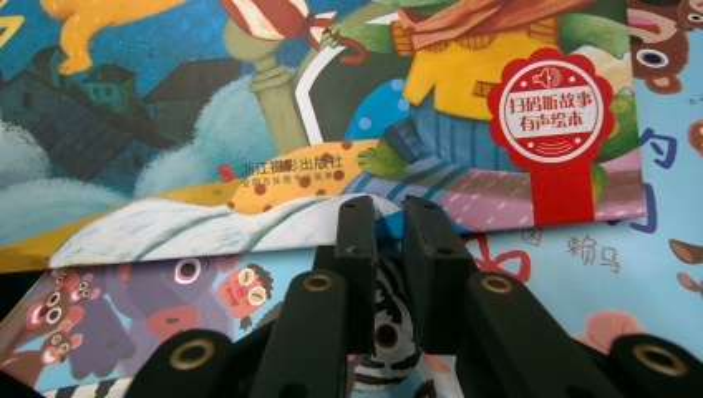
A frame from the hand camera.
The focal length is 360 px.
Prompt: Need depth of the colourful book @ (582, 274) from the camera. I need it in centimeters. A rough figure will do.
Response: Its depth is about 10 cm.

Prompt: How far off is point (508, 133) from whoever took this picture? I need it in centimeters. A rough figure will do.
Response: Looks like 10 cm.

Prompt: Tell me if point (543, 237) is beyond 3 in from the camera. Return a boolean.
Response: True

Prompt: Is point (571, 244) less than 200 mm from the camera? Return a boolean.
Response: True

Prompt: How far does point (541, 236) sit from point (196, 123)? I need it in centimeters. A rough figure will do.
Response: Around 11 cm, point to point.

